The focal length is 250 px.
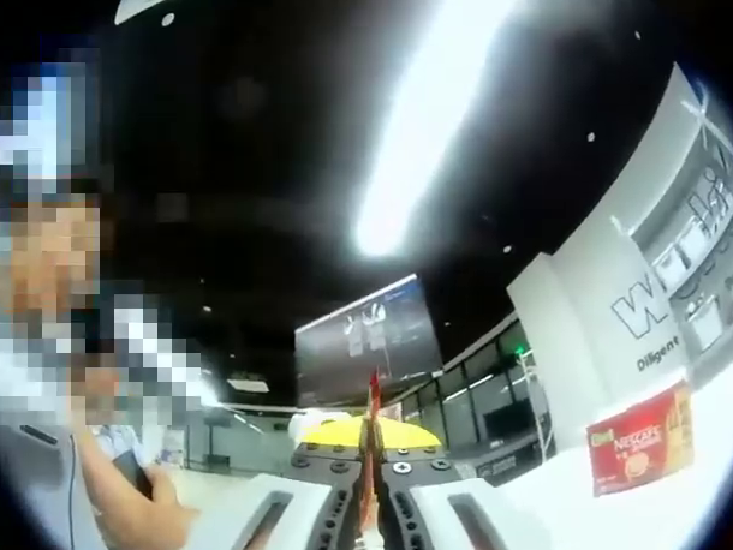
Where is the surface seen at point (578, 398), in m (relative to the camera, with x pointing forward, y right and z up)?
(1.570, 2.039, -1.115)

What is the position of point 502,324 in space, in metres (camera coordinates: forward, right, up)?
(3.443, 2.091, -0.728)

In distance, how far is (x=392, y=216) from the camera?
73.42 inches

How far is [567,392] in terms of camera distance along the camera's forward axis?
1.714 metres

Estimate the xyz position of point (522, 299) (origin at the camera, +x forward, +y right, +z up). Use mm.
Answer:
(2575, 1824, -253)

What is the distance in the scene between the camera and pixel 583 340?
170.4 centimetres

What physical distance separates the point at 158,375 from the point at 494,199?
5.701 meters

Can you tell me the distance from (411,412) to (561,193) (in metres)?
5.317

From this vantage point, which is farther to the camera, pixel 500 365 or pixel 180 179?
pixel 500 365

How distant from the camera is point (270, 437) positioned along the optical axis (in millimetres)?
4418

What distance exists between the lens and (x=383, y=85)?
1358mm

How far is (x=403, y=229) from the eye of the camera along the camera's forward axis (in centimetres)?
224.9

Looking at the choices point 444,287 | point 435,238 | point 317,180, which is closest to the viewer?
point 317,180

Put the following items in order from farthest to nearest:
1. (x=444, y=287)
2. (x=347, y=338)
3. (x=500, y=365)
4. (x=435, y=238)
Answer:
(x=500, y=365) > (x=444, y=287) > (x=435, y=238) > (x=347, y=338)

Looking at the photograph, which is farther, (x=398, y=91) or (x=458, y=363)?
(x=458, y=363)

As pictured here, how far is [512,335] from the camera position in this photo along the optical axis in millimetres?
3311

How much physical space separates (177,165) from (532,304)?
12.246ft

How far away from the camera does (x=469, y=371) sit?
13.313ft

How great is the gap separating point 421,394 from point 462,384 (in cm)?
146.8

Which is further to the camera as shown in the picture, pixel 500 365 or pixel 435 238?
pixel 500 365

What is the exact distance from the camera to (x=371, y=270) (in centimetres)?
258.4

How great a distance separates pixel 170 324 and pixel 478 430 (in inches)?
206.88

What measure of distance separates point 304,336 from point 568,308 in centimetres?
246.7
